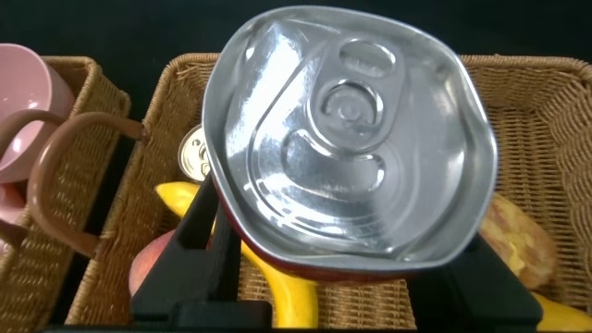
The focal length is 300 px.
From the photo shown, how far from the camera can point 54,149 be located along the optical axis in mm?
208

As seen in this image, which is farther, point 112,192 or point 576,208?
point 112,192

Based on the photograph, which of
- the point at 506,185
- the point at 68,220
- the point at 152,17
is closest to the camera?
the point at 506,185

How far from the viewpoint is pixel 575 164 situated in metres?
0.26

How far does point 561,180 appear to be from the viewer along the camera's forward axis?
0.896 feet

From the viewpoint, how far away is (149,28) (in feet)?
1.40

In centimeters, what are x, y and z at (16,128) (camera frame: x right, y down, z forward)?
(-23.0, -3.4, 24.6)

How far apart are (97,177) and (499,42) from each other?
1.576 ft

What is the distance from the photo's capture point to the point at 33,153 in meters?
0.28

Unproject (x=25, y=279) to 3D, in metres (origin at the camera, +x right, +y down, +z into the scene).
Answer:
(-0.238, 0.098, 0.264)

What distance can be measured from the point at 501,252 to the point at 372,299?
0.357 feet

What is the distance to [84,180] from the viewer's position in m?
0.32

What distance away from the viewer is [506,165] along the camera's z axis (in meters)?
0.29

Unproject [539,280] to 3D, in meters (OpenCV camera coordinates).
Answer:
(0.161, 0.073, 0.195)

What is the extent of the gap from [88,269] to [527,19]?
512mm

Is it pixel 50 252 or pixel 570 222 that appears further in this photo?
pixel 50 252

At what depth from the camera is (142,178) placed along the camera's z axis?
0.28 m

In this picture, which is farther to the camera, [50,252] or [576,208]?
[50,252]

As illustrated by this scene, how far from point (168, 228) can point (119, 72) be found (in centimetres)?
23.9

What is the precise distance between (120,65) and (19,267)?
0.27m

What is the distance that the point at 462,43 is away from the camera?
1.128ft

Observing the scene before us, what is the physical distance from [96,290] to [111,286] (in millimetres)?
14

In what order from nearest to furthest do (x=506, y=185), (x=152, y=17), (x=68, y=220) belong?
(x=506, y=185) → (x=68, y=220) → (x=152, y=17)
